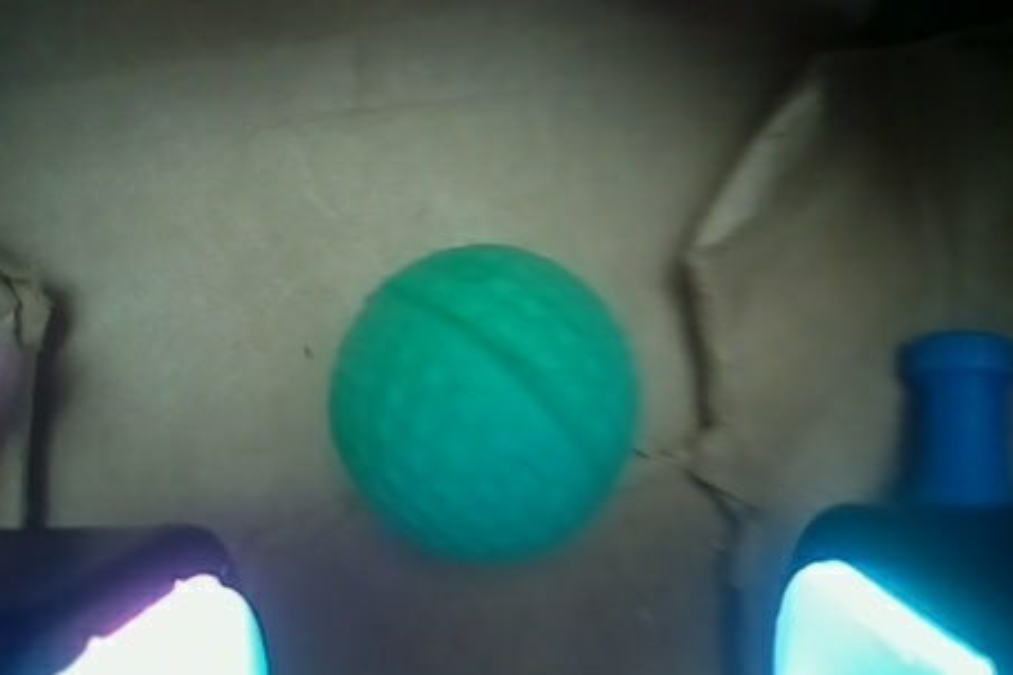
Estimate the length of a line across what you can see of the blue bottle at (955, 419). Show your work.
True span ~ 1.7 cm
Endpoints: (904, 419), (1011, 419)
Span in the image = 1011 - 904 = 107 px
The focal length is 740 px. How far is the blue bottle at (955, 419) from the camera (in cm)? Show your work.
Depth = focal length * true span / span in the image = 740 * 1.7 / 107 = 11.8 cm
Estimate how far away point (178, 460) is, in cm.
11.0
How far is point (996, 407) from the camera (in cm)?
12.3
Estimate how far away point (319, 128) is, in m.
0.120
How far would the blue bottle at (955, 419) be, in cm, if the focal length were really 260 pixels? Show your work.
Depth = focal length * true span / span in the image = 260 * 1.7 / 107 = 4.1 cm
